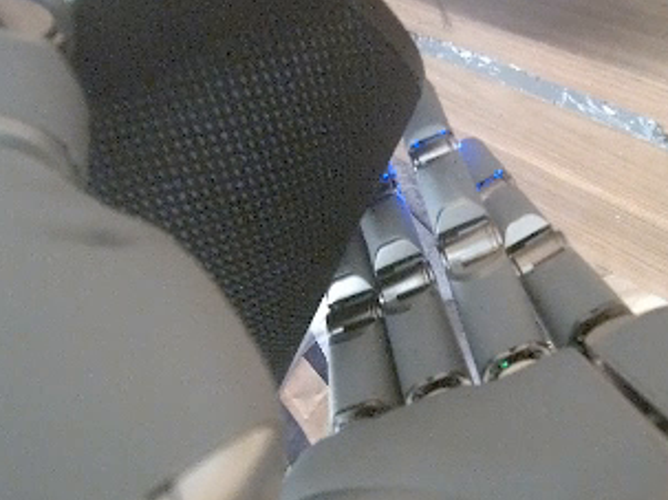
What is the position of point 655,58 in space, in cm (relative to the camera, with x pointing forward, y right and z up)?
(14.5, 10.4, 5.7)

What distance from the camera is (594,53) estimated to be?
0.536 feet

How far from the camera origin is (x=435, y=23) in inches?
8.73

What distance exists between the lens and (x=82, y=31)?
0.325 feet

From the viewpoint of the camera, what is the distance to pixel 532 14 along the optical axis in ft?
0.558

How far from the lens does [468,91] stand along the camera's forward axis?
0.257 metres

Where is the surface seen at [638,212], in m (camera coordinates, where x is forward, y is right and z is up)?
(0.243, 0.165, 0.019)

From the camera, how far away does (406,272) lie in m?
0.109

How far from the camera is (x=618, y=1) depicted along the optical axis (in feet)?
0.450

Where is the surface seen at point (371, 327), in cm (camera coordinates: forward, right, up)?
(10.7, 0.9, -1.5)

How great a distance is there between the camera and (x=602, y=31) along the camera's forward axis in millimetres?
152

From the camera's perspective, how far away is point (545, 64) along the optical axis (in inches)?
7.45
